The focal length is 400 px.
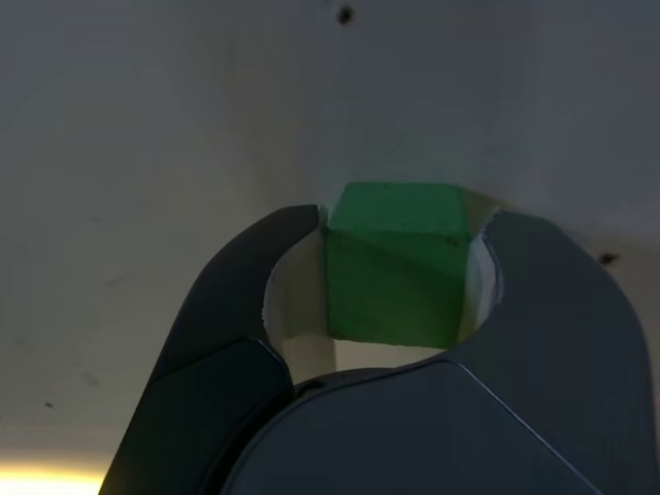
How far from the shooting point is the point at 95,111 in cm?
14.1

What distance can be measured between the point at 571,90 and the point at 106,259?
18.4 centimetres

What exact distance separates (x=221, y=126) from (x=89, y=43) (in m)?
0.05

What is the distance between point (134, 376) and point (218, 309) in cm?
16.8

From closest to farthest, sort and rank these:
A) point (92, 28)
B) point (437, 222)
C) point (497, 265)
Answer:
1. point (497, 265)
2. point (437, 222)
3. point (92, 28)

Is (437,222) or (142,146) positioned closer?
(437,222)

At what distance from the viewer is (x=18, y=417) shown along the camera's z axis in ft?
0.86

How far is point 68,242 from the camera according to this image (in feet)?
0.58

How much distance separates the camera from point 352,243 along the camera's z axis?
0.11 m

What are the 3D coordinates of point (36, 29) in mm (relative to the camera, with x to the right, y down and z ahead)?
(-96, -72, 132)

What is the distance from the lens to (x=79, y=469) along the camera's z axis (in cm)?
28.4

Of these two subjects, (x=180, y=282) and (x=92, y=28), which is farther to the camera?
(x=180, y=282)

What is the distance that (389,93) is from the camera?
0.12m

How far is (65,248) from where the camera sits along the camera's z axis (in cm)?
17.7

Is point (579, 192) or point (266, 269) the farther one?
point (579, 192)

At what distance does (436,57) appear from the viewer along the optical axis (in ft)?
0.37

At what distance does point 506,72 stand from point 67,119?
149 millimetres

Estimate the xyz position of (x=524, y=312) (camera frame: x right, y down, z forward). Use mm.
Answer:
(35, 11, 70)

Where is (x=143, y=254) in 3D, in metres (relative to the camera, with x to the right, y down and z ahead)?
(-0.078, 0.003, 0.171)

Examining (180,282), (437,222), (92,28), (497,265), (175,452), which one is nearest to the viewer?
(175,452)

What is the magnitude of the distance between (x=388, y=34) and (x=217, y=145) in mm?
66

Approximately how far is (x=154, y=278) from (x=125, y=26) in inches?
3.89

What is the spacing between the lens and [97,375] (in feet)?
0.73
